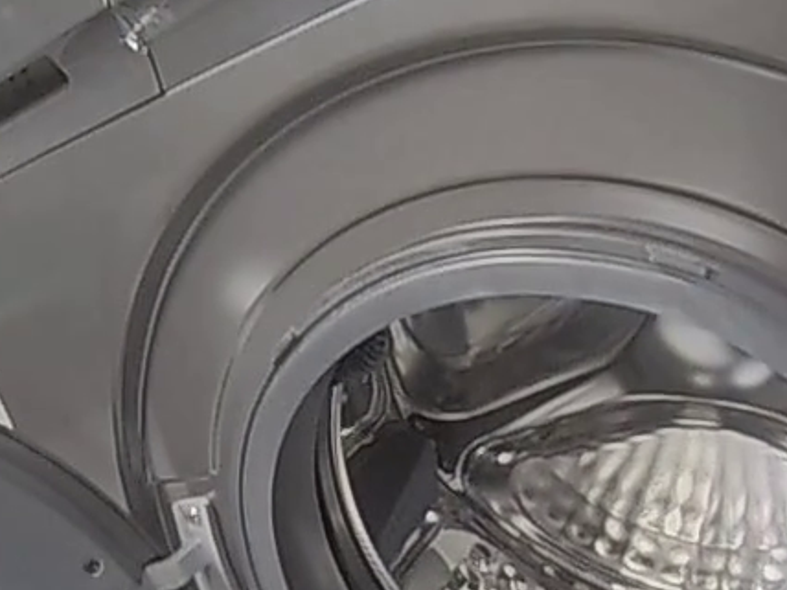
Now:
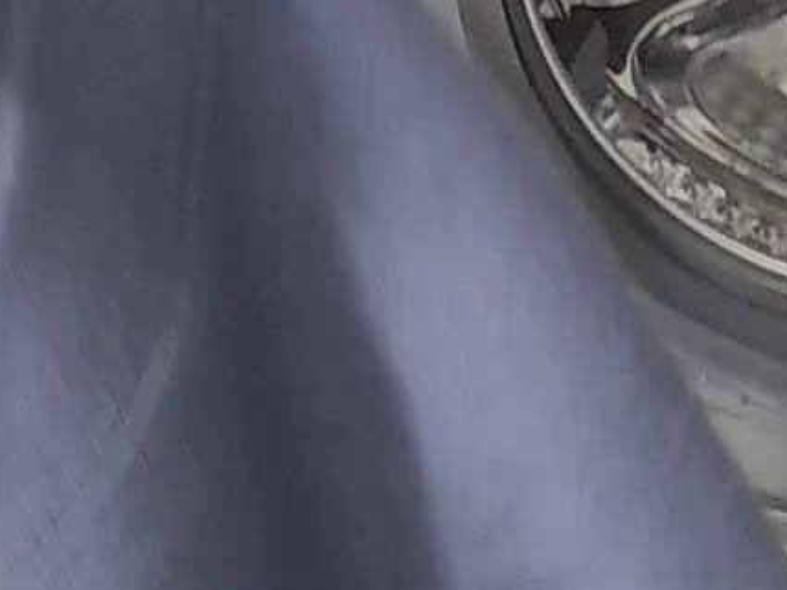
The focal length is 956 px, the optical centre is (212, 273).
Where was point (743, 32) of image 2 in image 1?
[557, 455]
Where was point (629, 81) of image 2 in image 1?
[458, 480]
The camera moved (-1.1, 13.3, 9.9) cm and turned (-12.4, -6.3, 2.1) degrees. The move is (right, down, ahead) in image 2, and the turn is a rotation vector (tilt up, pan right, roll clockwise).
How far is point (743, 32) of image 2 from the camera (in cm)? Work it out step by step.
Match in image 1: (557, 455)
Lens distortion: too large to triangulate
Depth by eye ≈ 55.8 cm
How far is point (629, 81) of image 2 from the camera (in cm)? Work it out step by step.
Match in image 1: (458, 480)
Lens distortion: too large to triangulate
Depth by eye ≈ 62.6 cm
